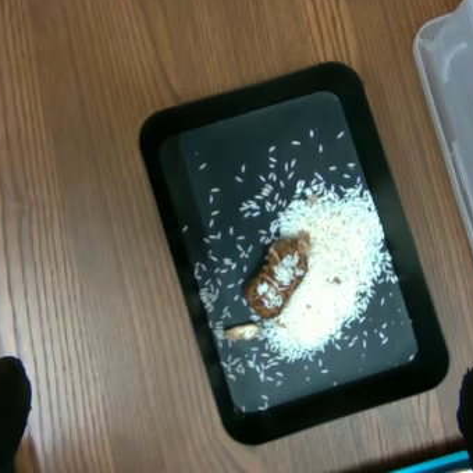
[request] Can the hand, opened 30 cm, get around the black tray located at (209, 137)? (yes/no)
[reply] yes
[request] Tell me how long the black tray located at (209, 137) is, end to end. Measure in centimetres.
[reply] approx. 28.7 cm
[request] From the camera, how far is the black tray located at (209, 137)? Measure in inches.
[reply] approx. 15.6 in
